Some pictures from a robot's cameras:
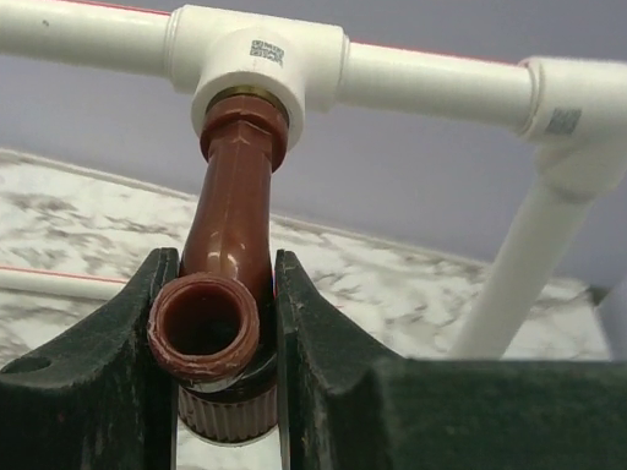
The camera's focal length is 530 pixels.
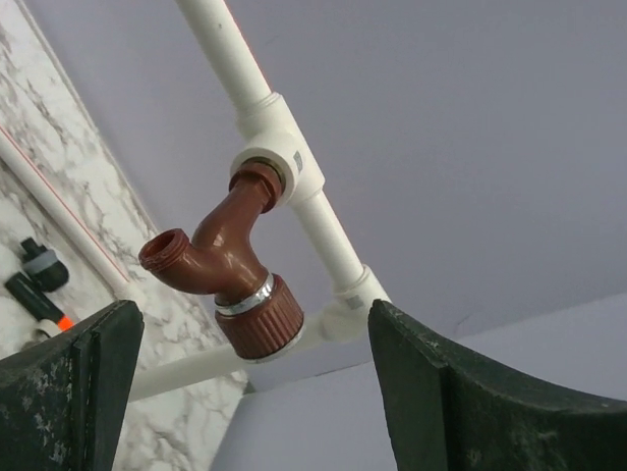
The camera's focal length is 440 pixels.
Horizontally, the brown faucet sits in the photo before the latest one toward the left.
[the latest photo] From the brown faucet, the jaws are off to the right as seen in the photo.
